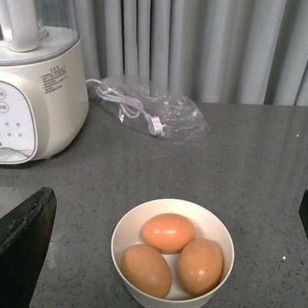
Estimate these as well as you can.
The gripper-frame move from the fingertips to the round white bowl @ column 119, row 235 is 38 millimeters left, 174 millimeters down and 134 millimeters forward.
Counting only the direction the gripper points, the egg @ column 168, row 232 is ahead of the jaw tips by 138 millimeters.
